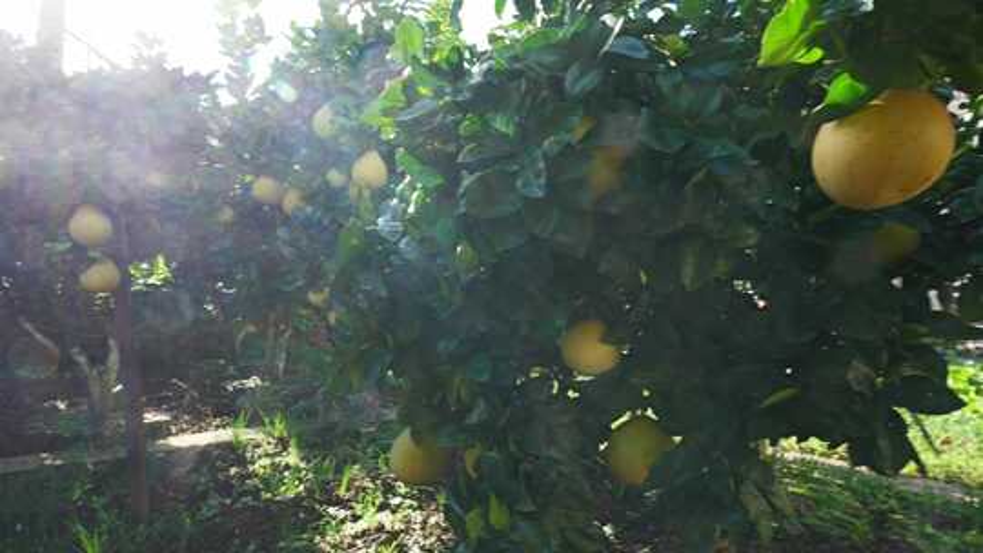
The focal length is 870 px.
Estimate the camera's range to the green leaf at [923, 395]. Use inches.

I'd say 48.3 inches.

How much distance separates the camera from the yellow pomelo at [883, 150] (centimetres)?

I'd estimate 90.3 centimetres.

